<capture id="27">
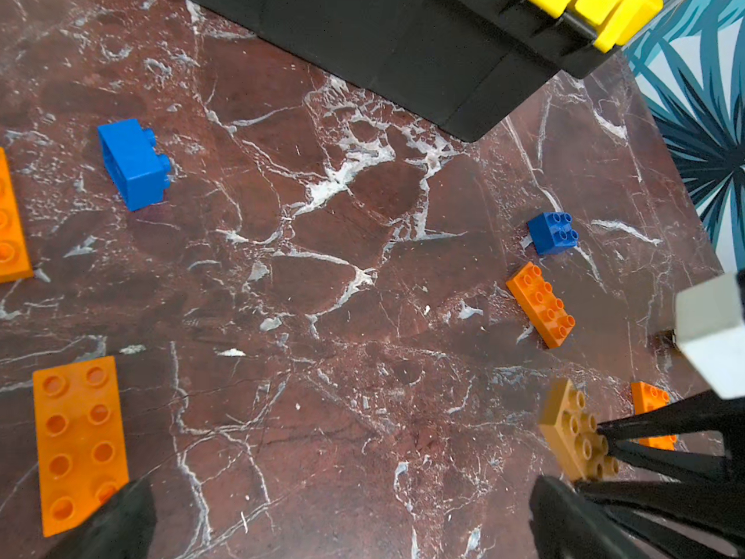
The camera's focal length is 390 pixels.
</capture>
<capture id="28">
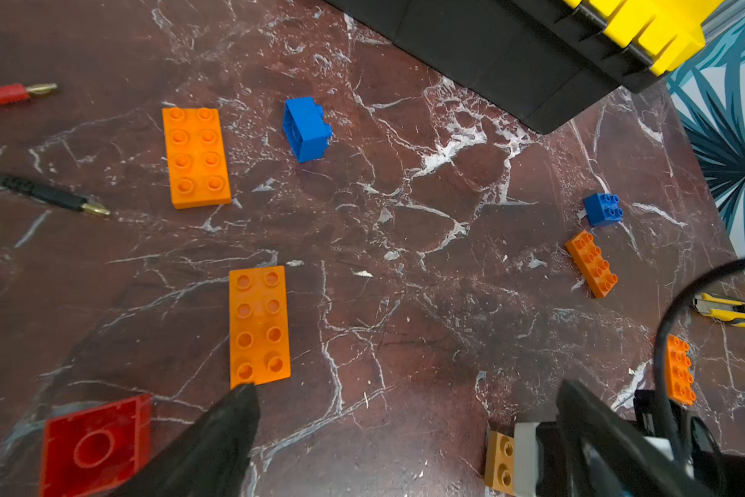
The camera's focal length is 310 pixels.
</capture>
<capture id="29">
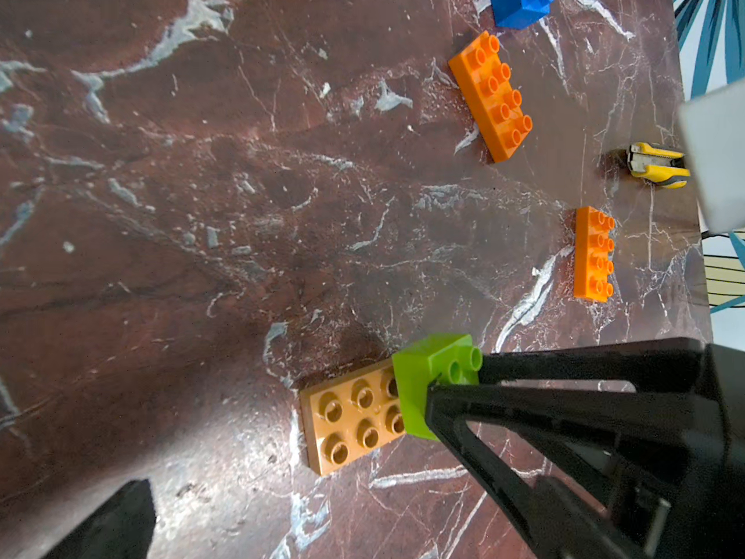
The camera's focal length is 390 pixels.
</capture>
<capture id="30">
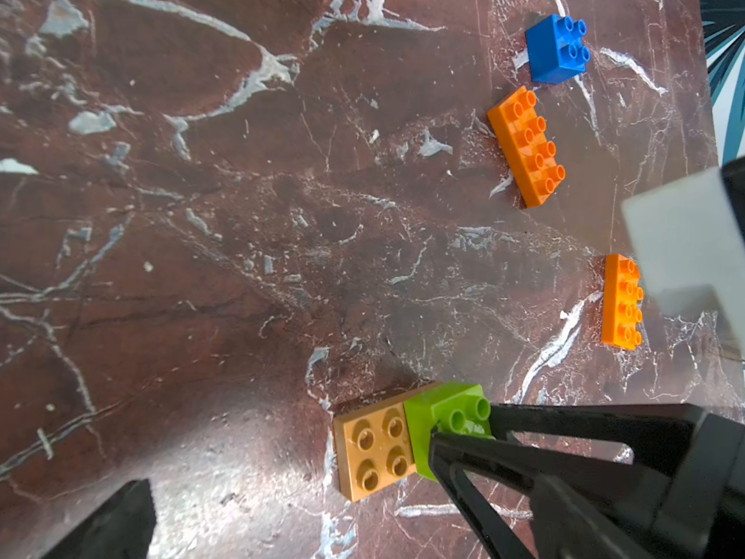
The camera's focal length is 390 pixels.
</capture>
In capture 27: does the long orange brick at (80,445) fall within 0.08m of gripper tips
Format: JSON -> {"value": false}
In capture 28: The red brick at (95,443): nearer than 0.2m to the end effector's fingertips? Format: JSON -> {"value": true}
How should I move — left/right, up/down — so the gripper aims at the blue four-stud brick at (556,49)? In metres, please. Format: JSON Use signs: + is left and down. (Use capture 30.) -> {"left_m": -0.138, "down_m": -0.095}
